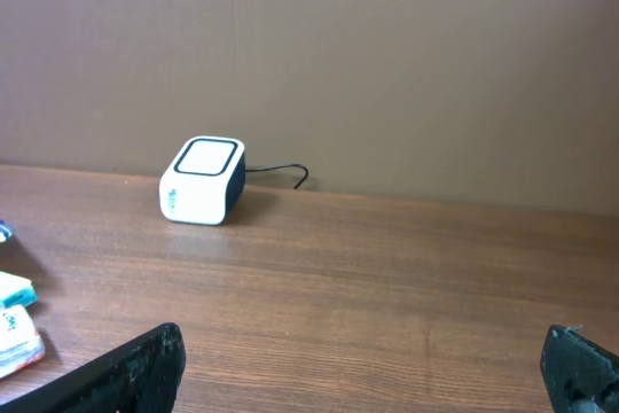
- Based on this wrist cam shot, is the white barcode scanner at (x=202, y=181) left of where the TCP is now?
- yep
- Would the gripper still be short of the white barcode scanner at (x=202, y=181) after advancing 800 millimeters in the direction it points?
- nope
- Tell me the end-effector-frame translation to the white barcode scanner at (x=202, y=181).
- left: 214 millimeters, down: 103 millimeters and forward: 382 millimeters
